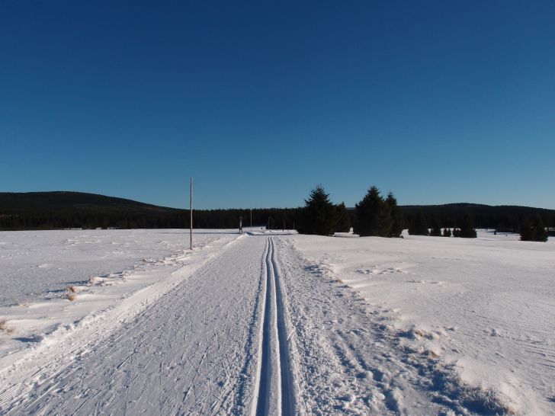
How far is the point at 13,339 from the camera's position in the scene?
5.25m

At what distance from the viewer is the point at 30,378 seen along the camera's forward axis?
3977 mm

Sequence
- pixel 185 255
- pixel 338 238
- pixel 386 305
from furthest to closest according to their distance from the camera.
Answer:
pixel 338 238
pixel 185 255
pixel 386 305

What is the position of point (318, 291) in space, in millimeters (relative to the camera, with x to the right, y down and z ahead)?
(1109, 2270, 8969)

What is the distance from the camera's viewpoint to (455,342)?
5207 millimetres

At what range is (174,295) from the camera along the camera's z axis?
8.52m

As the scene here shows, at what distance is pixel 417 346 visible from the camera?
4.95 metres

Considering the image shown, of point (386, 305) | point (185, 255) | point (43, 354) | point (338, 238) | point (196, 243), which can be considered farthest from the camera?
point (338, 238)

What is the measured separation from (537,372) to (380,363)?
1.94 metres

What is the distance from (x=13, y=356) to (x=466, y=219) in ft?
218

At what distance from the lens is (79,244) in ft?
98.6

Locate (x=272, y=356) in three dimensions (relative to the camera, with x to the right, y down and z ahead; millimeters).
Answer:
(-67, 1997, 4441)

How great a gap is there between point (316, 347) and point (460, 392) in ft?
6.16

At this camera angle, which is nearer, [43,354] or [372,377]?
[372,377]

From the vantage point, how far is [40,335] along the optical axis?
17.3 ft

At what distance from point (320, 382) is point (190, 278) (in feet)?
26.7

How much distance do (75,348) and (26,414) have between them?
180 centimetres

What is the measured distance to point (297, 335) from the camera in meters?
5.29

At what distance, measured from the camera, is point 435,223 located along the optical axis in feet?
254

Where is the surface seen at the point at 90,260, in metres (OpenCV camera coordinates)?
(-9.85, 2.79, 17.36)

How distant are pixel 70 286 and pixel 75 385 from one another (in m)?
7.06

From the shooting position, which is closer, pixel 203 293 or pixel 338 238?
pixel 203 293

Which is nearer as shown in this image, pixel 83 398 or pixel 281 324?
pixel 83 398
